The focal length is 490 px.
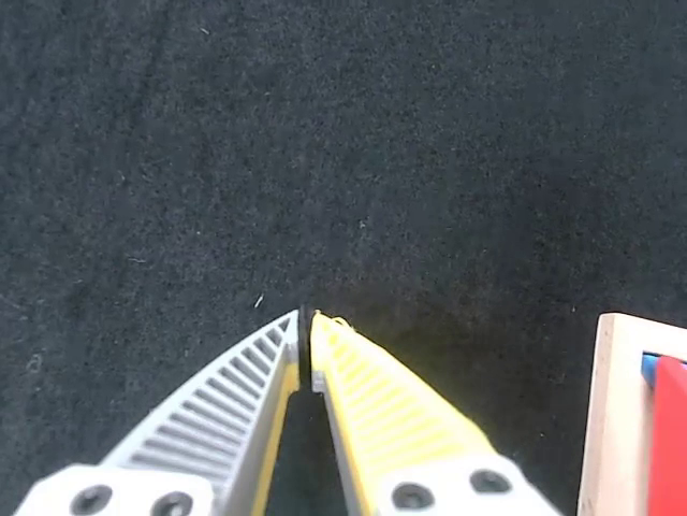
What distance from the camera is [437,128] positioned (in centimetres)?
17.2

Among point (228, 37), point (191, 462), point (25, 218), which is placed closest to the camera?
point (191, 462)

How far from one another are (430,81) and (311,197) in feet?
0.204

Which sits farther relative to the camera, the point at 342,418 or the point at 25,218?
the point at 25,218

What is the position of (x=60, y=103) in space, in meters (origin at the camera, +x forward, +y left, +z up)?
(0.157, 0.087, 0.047)

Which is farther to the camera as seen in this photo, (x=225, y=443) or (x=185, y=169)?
(x=185, y=169)

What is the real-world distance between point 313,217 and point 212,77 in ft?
0.195

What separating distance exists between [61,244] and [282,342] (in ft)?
0.261

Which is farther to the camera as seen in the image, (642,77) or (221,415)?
(642,77)

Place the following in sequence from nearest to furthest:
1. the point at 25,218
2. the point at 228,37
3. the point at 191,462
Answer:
the point at 191,462 → the point at 25,218 → the point at 228,37

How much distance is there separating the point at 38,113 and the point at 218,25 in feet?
0.216

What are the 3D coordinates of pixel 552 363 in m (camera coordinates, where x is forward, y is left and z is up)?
(0.159, -0.072, -0.036)

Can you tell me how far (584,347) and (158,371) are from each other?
5.34 inches

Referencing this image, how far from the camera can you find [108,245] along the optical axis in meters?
0.150

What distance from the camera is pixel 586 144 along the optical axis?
0.178 m

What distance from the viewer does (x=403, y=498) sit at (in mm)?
73

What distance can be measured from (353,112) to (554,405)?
4.61 inches

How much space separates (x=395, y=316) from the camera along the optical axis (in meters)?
0.156

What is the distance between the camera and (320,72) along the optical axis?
0.564 ft

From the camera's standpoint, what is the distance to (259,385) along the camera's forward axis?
103mm

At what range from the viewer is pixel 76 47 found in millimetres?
162

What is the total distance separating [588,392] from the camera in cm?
15.9

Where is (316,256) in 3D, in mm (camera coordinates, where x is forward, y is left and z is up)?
(157, 5, -2)
